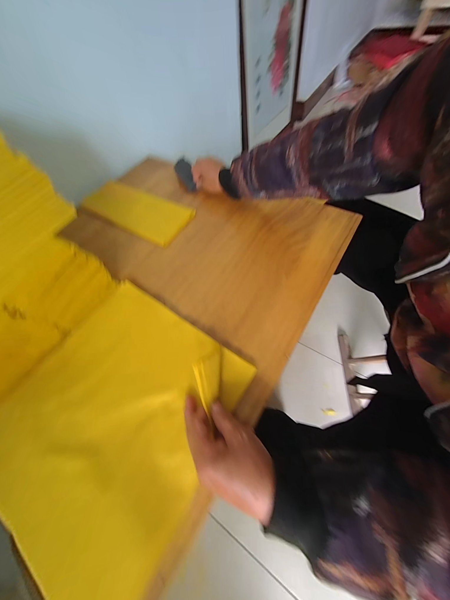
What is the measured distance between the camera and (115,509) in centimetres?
22.4

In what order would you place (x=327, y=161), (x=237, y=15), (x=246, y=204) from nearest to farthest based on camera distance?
(x=327, y=161) < (x=246, y=204) < (x=237, y=15)

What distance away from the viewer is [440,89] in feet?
0.487

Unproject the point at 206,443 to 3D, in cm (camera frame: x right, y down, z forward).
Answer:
(-1.9, 15.3, 20.7)

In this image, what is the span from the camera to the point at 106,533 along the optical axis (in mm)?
216

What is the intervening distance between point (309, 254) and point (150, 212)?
38.6cm

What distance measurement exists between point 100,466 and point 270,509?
215mm

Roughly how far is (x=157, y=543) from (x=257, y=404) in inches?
6.89

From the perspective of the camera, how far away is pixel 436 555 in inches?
5.95

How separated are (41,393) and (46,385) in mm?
12

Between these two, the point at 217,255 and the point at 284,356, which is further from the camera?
the point at 217,255

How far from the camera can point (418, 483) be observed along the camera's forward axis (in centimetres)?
18.5

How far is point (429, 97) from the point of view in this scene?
0.510ft

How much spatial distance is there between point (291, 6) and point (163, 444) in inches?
75.51

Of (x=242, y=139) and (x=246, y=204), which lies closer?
(x=246, y=204)

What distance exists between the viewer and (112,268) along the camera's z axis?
0.421 meters

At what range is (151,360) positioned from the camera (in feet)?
0.994

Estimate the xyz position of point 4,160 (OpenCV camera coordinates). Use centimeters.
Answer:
(-27.8, -17.7, 24.4)

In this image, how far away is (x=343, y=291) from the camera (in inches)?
29.79

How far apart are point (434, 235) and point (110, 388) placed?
43.1cm

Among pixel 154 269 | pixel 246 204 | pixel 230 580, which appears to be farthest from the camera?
pixel 230 580

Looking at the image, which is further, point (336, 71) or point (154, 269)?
point (336, 71)

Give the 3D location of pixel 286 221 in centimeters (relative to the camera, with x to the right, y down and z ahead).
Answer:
(13.5, -17.3, 42.5)
